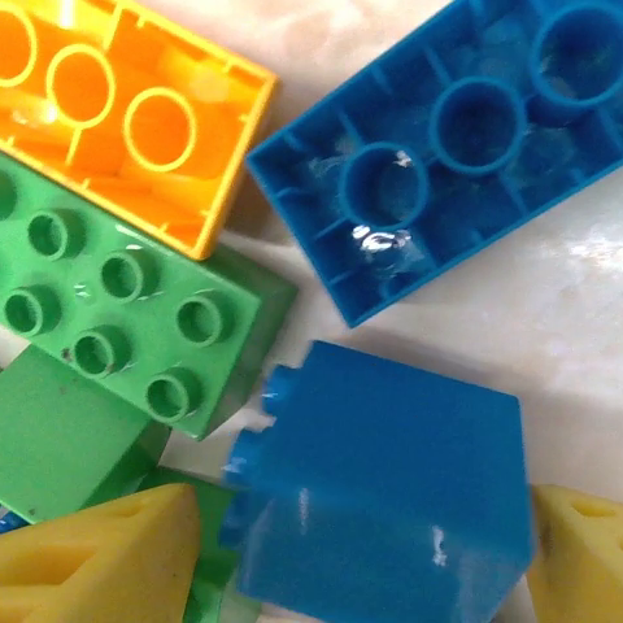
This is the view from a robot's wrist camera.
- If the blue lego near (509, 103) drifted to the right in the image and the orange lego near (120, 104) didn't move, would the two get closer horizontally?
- no
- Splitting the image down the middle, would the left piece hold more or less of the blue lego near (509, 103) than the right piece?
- less
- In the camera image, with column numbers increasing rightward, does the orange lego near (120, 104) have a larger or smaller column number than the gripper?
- smaller
